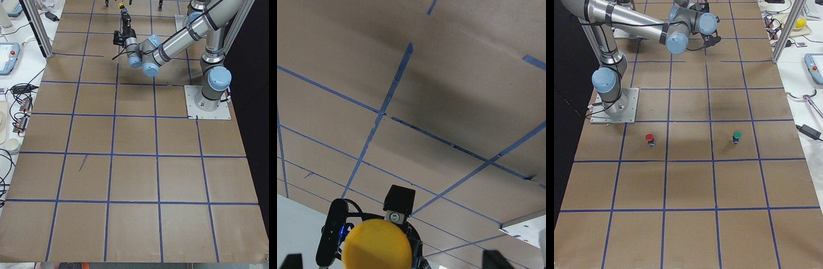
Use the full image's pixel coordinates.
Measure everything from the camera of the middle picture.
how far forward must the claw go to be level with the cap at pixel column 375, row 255 ~0.7 inches
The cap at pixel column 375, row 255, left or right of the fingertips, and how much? 0.3 inches to the left
